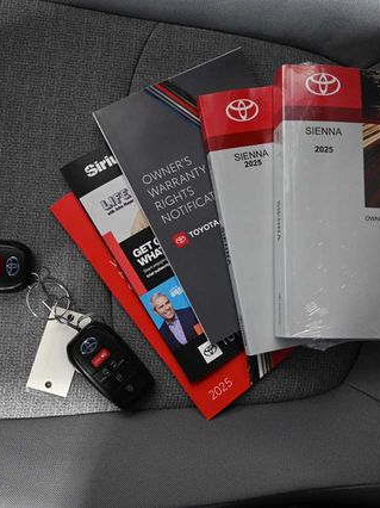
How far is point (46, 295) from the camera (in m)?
0.41
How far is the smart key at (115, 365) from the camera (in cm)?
40.5
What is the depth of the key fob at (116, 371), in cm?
40.5
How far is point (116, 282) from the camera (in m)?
0.42
